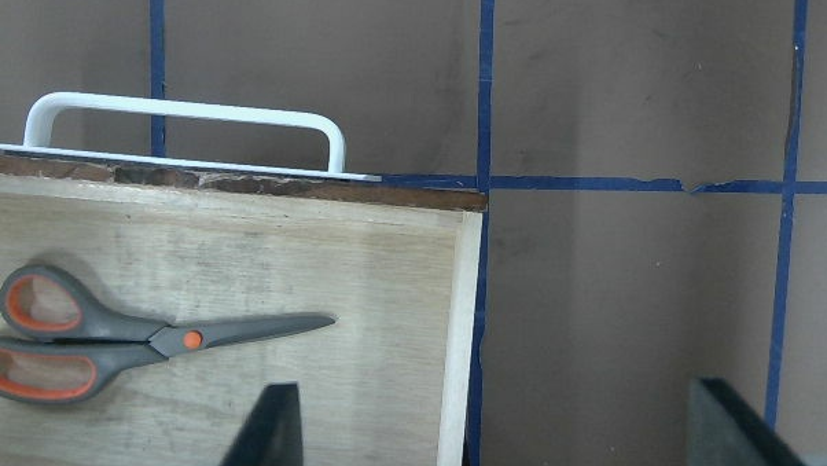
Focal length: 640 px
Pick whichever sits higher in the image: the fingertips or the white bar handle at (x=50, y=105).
the white bar handle at (x=50, y=105)

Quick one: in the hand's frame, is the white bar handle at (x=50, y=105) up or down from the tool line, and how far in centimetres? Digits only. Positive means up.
7.1

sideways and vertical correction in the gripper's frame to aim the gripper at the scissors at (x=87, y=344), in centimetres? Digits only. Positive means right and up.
[-21.4, -6.4]

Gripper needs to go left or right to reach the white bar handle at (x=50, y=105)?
left

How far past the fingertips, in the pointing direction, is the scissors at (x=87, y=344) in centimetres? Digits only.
19.5

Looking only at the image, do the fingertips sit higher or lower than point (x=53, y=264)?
lower

